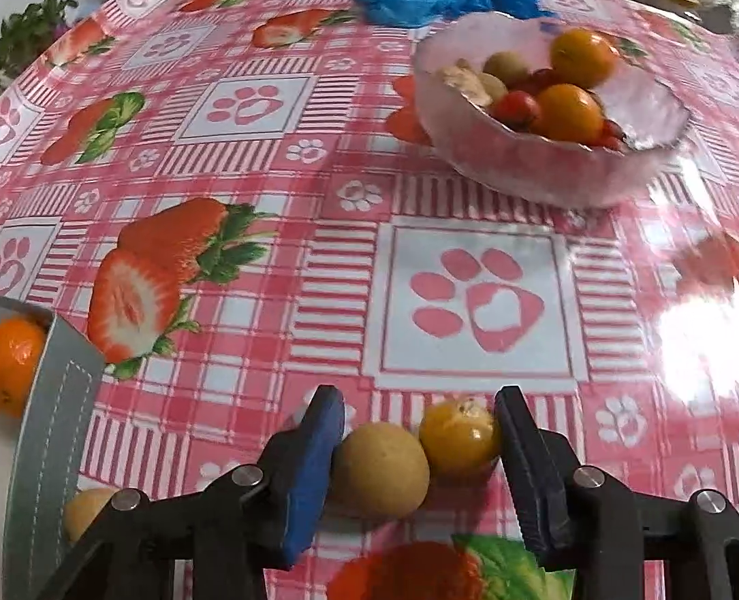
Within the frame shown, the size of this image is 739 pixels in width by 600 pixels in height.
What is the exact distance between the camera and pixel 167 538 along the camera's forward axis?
2.55 inches

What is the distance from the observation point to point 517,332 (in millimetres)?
141

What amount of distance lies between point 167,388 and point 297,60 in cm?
22.8

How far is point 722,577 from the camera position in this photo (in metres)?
0.039

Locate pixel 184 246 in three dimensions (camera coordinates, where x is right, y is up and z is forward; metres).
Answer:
(-0.081, 0.023, 0.171)

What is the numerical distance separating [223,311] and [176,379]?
31mm

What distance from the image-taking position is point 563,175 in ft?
0.437

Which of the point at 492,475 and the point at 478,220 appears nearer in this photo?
the point at 492,475

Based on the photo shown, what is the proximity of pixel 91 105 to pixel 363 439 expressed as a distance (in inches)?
13.05

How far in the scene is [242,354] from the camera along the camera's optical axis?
5.63 inches

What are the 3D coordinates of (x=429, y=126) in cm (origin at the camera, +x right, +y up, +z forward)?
(2.4, 7.3, 16.3)

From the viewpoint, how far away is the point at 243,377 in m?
0.139

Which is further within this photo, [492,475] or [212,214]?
[212,214]

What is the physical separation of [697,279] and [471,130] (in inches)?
4.79

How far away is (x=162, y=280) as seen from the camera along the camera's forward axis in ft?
0.532

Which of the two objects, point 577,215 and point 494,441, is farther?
point 577,215

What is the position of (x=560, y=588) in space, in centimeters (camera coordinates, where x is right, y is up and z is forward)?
(5.4, -8.8, 9.5)

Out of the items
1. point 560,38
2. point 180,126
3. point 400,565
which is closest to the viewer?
point 400,565

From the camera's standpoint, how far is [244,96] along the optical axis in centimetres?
23.1

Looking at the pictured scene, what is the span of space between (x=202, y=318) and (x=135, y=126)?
0.547 ft

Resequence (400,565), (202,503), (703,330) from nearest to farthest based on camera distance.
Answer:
(202,503) → (400,565) → (703,330)

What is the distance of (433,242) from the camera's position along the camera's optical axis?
163 millimetres

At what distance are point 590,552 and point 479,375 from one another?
0.261 feet
